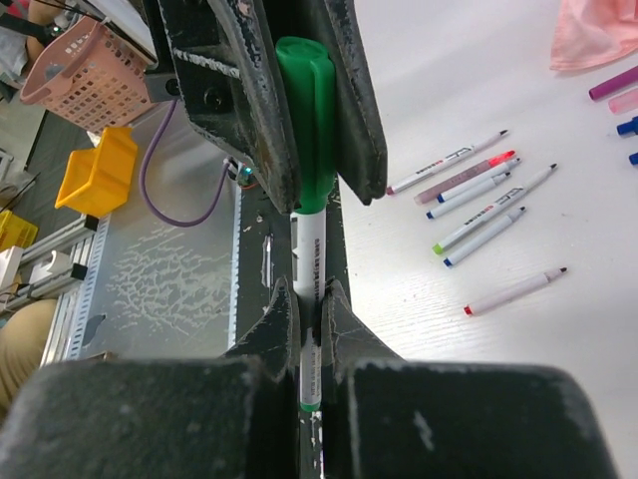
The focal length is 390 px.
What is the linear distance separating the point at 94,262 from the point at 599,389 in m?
0.779

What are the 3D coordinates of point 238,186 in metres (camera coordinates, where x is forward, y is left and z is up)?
(0.585, 0.120, 0.082)

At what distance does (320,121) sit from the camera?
86mm

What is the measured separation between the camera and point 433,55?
48.4 centimetres

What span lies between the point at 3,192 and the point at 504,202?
4.445 meters

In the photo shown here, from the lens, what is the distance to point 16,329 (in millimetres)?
756

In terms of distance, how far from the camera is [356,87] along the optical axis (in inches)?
3.17

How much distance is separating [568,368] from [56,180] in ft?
12.573

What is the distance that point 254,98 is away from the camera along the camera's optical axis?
3.09 inches

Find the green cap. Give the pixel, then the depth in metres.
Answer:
[304,110], 0.084 metres

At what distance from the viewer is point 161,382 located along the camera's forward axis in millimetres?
34

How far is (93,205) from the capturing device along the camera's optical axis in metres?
0.746

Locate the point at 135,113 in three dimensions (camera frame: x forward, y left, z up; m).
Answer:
(0.860, 0.409, 0.284)

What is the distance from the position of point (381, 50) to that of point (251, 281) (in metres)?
0.364

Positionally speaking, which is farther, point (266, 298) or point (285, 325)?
point (266, 298)

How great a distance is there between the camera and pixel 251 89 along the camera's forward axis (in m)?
0.079

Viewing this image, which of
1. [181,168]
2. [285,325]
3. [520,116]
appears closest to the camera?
[285,325]

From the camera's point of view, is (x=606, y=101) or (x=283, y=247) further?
(x=283, y=247)
